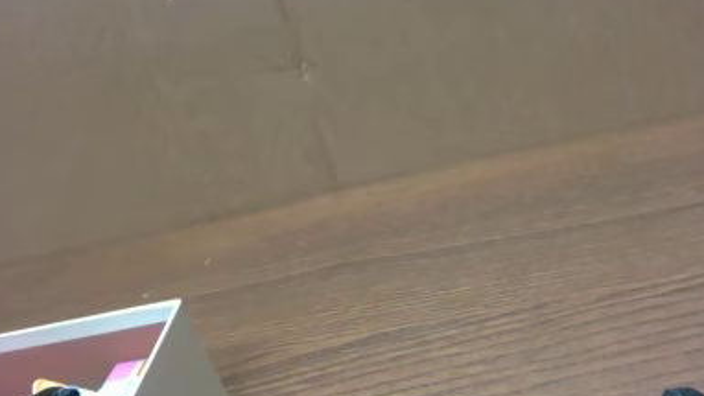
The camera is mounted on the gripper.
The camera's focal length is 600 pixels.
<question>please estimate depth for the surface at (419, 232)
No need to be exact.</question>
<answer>Roughly 52 cm.</answer>
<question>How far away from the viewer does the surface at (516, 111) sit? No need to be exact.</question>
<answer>The depth is 59 cm.</answer>
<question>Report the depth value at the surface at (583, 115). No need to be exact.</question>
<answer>Estimated at 59 cm.</answer>
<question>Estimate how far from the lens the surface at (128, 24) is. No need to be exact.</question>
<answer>About 58 cm from the camera.</answer>
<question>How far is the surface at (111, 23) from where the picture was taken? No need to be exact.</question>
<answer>Somewhere near 58 cm.</answer>
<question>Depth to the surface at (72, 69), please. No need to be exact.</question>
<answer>The surface at (72, 69) sits about 60 cm away.</answer>
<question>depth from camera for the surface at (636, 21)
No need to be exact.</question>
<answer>About 55 cm from the camera.</answer>
